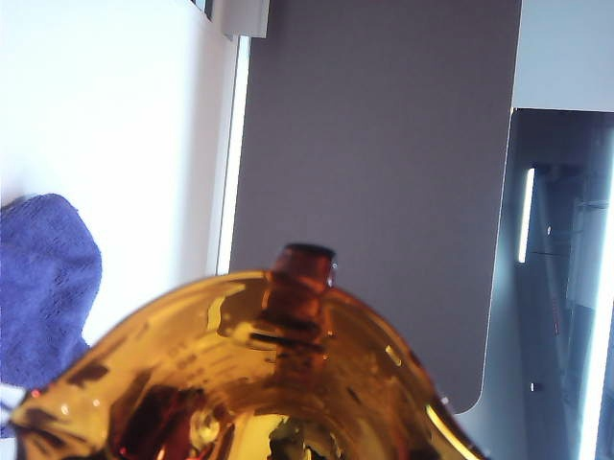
What is the distance between the camera and the spot at x=245, y=64? Roughly is fine. Reply in plain English.
=> 61 centimeters.
Quick one: depth of the spot at x=5, y=267? Roughly is fine. Reply in plain English.
=> The spot at x=5, y=267 sits about 24 centimeters away.
Tell me the distance from the viewpoint to the spot at x=207, y=202. Roughly is fine. Reply in plain English.
=> Depth: 54 centimeters.
So how much further back is the spot at x=501, y=360 than the spot at x=401, y=146, then? Roughly is fine. Reply in plain English.
=> I'd say 489 centimeters.
Find which of the spot at x=106, y=281 and the spot at x=497, y=405 lies farther from the camera. Reply in plain English.
=> Probably the spot at x=497, y=405.
What's the 3D distance the spot at x=106, y=281 to the spot at x=245, y=64? Roughly is fine. Reply in plain English.
=> Somewhere around 37 centimeters.
Please compute the straight-line distance between the spot at x=401, y=146 and the spot at x=207, y=202. Roughly is fine. Reply in plain English.
=> Looks like 25 centimeters.
Let me check the distance from the spot at x=501, y=360 to the spot at x=5, y=267. Roughly is fine. Reply in plain English.
=> Roughly 596 centimeters.
